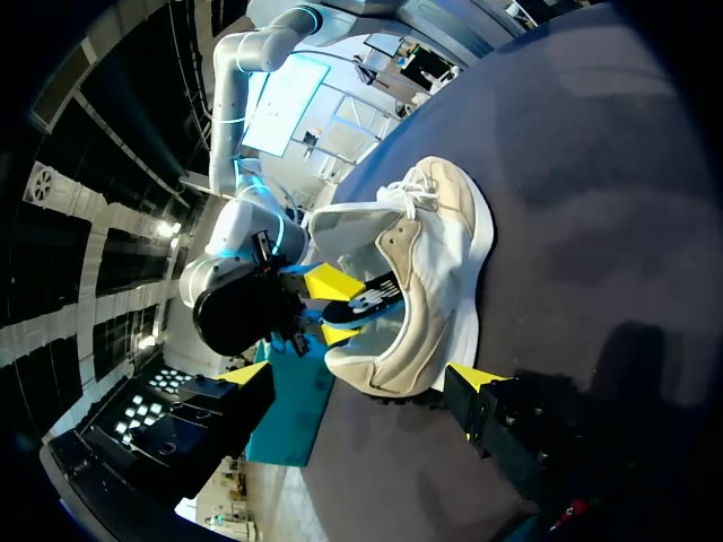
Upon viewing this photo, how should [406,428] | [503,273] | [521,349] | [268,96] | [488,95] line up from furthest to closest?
[268,96]
[488,95]
[406,428]
[503,273]
[521,349]

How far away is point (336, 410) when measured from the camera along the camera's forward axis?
1.285 feet

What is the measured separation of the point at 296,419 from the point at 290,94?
2303 mm

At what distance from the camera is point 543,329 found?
0.453 feet

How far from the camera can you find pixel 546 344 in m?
0.132

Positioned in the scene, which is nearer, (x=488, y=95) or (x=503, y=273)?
(x=503, y=273)

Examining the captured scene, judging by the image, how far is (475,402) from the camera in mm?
72

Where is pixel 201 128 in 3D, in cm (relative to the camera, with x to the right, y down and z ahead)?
(-422.9, -399.2, 442.8)

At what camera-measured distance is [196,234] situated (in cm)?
605.3

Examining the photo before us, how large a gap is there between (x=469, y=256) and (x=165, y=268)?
26.819ft

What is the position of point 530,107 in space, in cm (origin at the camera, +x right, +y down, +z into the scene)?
(21.0, -20.7, 17.8)

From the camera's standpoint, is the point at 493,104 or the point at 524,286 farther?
the point at 493,104

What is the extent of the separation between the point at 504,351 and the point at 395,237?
131 millimetres

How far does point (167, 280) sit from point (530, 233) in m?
8.140

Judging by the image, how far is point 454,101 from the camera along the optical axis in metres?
0.345

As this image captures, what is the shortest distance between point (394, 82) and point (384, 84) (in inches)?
7.04

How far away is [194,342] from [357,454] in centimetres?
801.0

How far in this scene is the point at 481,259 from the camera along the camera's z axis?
203mm

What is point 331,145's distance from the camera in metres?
3.818

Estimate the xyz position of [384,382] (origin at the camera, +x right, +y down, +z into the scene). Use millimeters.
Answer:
(19, 80, 169)

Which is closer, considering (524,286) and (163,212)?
(524,286)

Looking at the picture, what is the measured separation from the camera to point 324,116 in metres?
3.125

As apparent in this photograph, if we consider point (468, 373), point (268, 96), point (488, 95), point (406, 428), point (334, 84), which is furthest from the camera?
point (334, 84)
